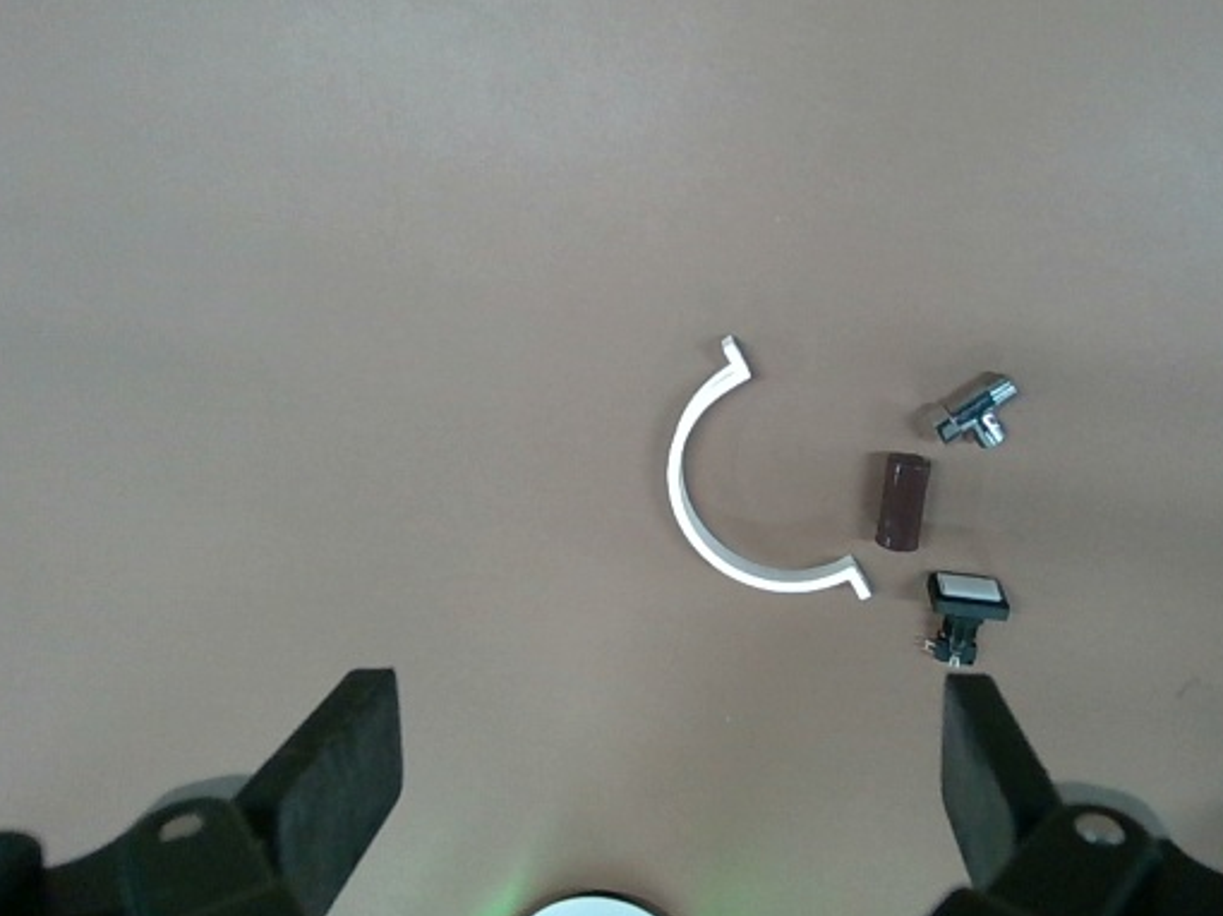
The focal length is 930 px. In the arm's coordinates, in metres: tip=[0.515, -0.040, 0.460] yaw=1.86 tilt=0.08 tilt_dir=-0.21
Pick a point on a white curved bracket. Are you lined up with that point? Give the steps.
White curved bracket: pixel (734, 375)
Going straight down, the gripper lands at: (740, 363)
Error right in the image ≈ -0.004 m
Error up in the image ≈ -0.008 m
Image right, in the arm's axes = (cos(yaw), sin(yaw)) = (cos(1.86), sin(1.86)) = (-0.285, 0.958)
Image up, in the arm's axes = (-sin(yaw), cos(yaw)) = (-0.958, -0.285)
Move = error right · image right + error up · image up = -0.004 · (-0.285, 0.958) + (-0.008) · (-0.958, -0.285) = (0.009, -0.002) m
New position = tip + move = (0.515, -0.040) + (0.009, -0.002) = (0.524, -0.042) m
Distance to move = √(0.009² + (-0.002)²) = 0.009 m
Lined up (within 0.02 m)? 0.009 < 0.02, so yes
